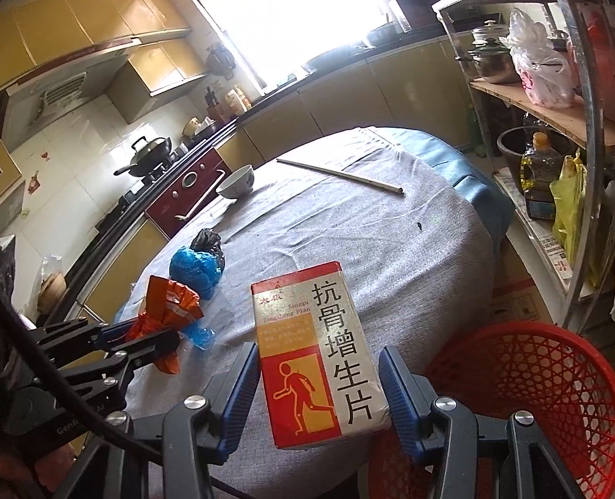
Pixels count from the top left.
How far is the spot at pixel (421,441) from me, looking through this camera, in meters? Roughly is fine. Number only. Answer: 0.06
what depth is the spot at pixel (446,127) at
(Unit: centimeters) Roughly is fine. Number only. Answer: 134
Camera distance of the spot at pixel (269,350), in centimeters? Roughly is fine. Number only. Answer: 11
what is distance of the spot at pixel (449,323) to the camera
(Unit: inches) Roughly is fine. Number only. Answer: 8
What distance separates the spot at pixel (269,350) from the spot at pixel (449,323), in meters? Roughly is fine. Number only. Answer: 0.16
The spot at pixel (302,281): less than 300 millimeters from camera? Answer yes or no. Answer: yes
